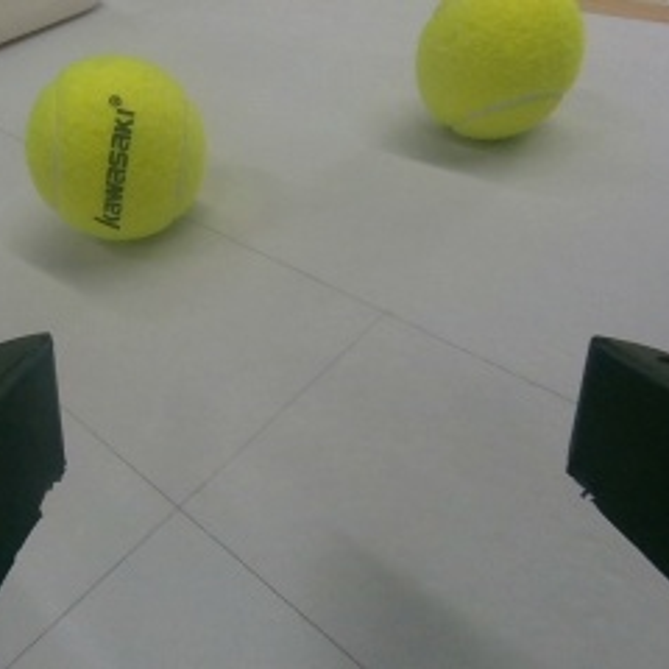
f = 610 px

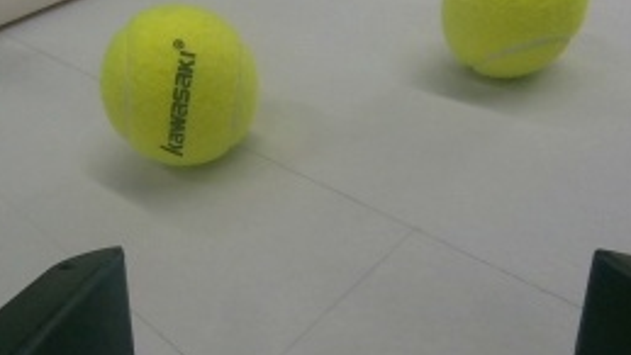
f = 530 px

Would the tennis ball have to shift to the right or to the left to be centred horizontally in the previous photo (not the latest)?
Right.
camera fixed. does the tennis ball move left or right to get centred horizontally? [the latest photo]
Right.
